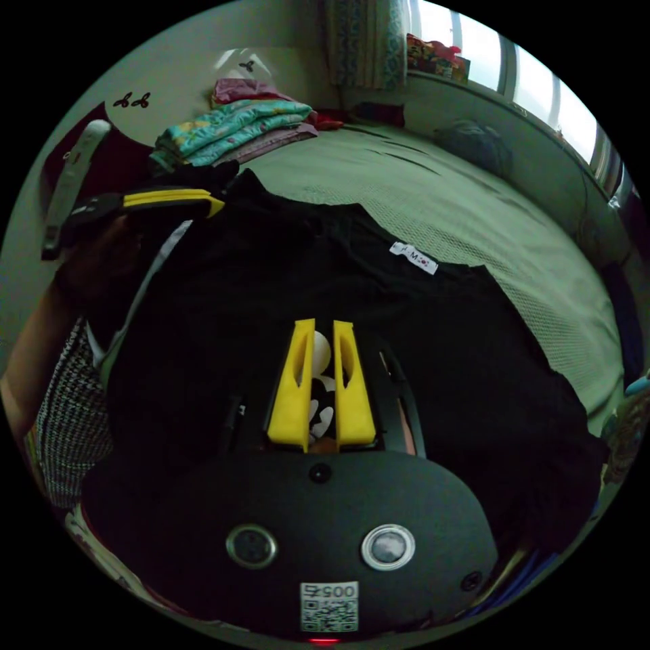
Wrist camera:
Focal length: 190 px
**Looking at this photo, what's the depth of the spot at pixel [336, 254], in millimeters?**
Close to 207 mm.

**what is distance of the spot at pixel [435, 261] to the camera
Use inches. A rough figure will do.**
8 in.

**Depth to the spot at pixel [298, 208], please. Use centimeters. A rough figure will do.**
24 cm.

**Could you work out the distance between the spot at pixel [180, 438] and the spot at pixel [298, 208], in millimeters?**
I'd say 322 mm.

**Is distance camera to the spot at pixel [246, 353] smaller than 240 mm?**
Yep.

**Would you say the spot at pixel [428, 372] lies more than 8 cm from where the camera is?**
Yep.

